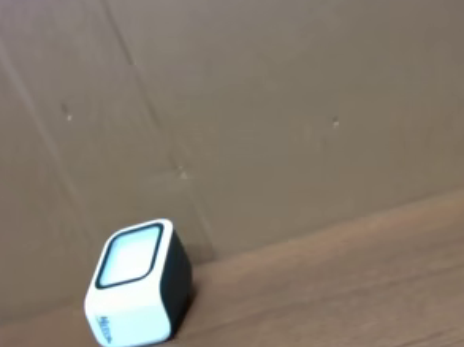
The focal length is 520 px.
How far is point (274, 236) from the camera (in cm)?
65.1
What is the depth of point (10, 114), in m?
0.608
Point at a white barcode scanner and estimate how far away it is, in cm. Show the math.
Position in the image: (141, 282)
Opposite edges: (84, 299), (190, 273)
Apparent span = sqrt((190 - 84)**2 + (299 - 273)**2) = 109 px
Real span ~ 11.5 cm
Depth = focal length * real span / apparent span = 520 * 11.5 / 109 = 54.9 cm
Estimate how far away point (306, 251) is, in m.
0.597
